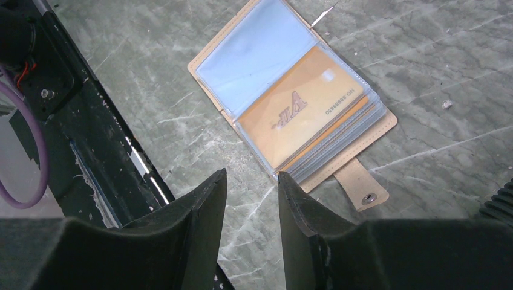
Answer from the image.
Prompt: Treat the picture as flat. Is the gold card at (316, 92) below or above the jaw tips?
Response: Above

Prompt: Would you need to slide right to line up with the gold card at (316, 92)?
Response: Yep

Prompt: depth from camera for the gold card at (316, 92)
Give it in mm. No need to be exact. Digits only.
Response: 193

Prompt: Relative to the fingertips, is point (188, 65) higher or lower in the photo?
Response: Higher

